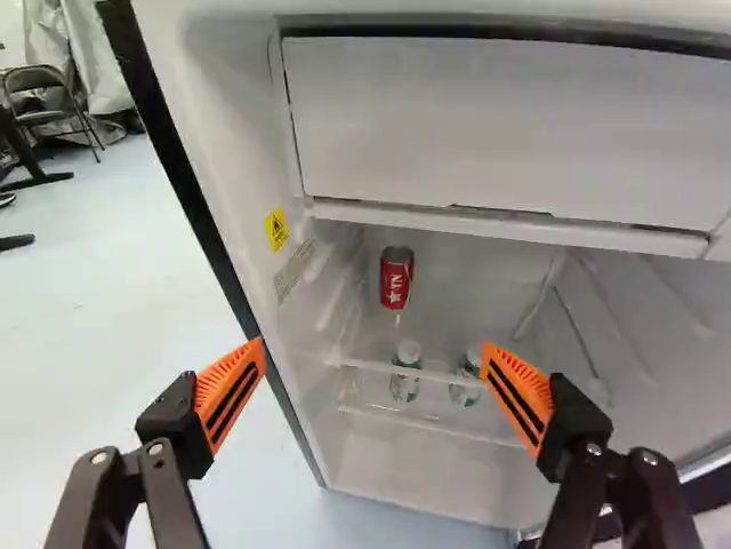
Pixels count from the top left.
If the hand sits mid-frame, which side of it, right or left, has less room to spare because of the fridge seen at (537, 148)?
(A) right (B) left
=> (A) right
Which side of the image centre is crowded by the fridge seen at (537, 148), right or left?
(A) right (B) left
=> (A) right
